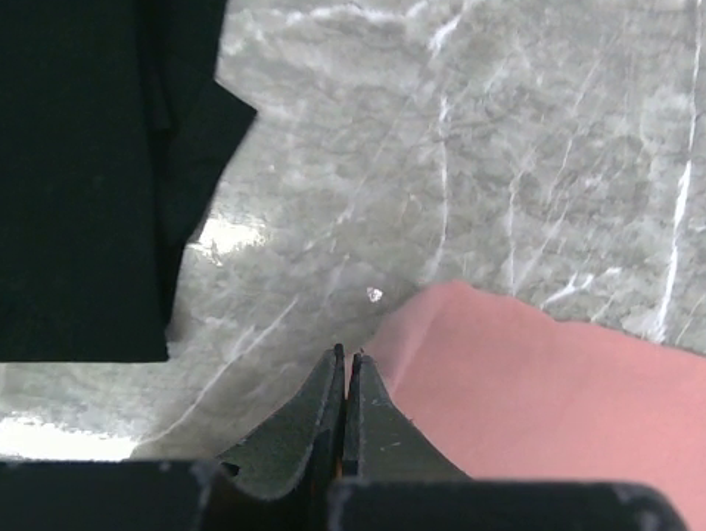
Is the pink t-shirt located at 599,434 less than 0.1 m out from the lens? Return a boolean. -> False
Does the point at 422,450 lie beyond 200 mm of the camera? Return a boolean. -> False
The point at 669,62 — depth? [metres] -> The point at 669,62 sits about 0.281 m away.
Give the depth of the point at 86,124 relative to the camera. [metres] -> About 0.195 m from the camera.
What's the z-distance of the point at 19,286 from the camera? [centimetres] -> I'd estimate 19.2 cm.
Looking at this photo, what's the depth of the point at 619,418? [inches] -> Estimated at 10.8 in.
